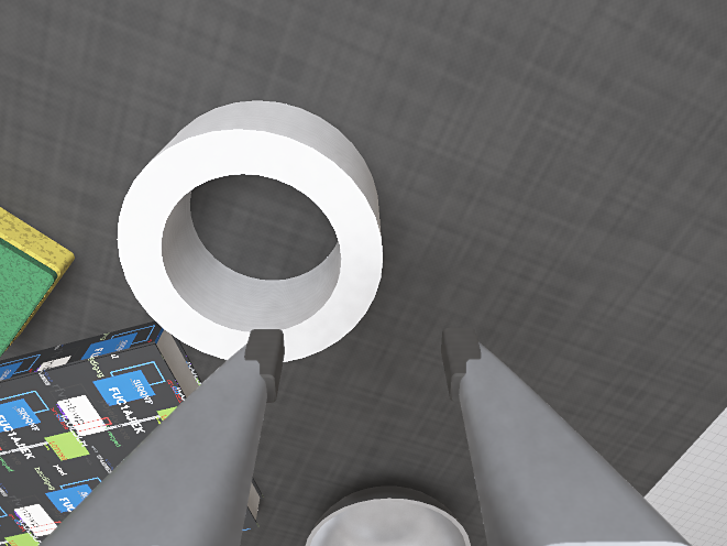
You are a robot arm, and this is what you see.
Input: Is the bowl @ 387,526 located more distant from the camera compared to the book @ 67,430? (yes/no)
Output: Yes.
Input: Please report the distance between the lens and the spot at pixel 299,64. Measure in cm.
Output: Around 25.5 cm.
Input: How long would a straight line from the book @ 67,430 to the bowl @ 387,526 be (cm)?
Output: Around 21.4 cm.
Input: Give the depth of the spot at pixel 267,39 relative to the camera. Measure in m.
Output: Around 0.249 m.
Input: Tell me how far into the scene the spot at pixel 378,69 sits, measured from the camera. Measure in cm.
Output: Around 25.6 cm.
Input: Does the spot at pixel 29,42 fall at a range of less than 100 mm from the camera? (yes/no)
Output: No.
